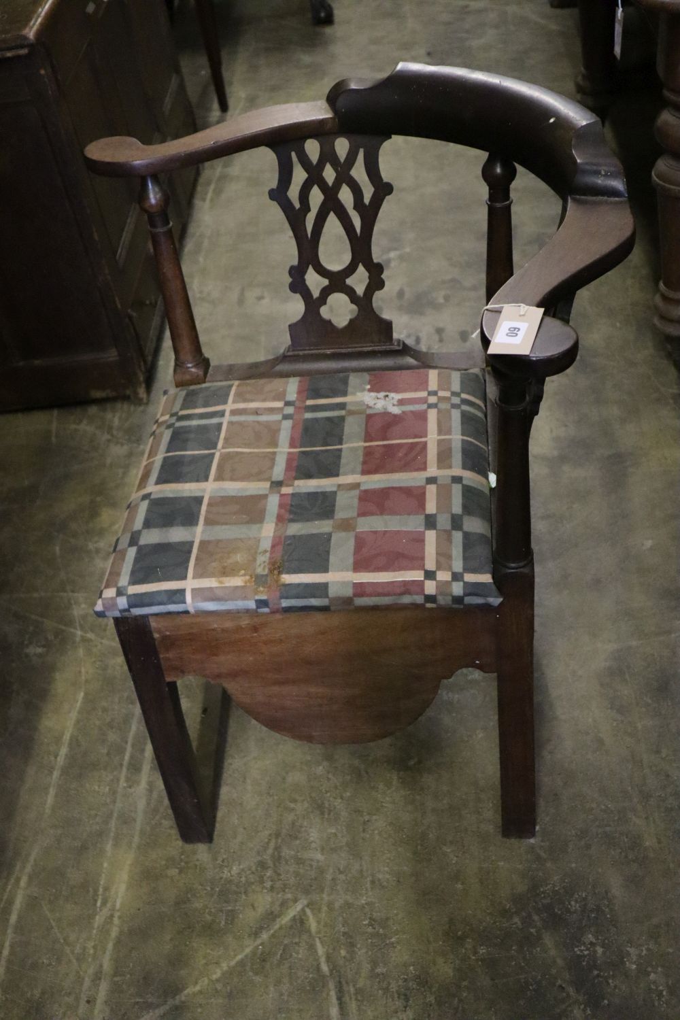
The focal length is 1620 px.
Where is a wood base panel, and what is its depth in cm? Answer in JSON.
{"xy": [330, 664], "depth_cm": 198.2}
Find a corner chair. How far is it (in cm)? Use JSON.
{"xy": [355, 443], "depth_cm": 203.8}
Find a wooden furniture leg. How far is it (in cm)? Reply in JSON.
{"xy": [514, 612], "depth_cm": 190.5}
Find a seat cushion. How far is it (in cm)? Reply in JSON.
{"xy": [309, 498], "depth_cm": 197.2}
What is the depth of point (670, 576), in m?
2.528
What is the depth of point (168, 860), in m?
2.222
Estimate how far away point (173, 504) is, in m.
1.989
